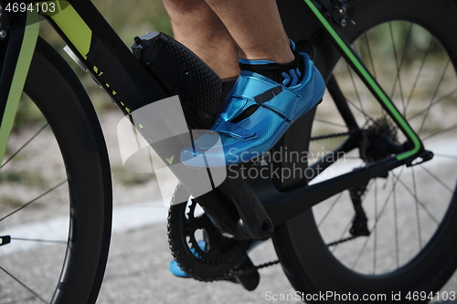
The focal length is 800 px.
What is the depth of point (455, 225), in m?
1.75
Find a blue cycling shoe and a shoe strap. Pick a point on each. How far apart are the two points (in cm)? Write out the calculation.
Blue cycling shoe: at (261, 120), depth ≈ 129.0 cm
Shoe strap: at (233, 131), depth ≈ 128.0 cm
Offset in the image plane ≈ 4.9 cm
Depth offset = 129.0 - 128.0 = 1.0 cm
Distance = sqrt(offset in the image plane^2 + depth offset^2) = sqrt(4.9^2 + 1.0^2) = 5.0 cm
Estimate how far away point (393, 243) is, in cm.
206.7
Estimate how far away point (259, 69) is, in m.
1.31
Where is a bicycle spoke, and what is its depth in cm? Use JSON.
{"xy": [377, 220], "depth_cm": 182.0}
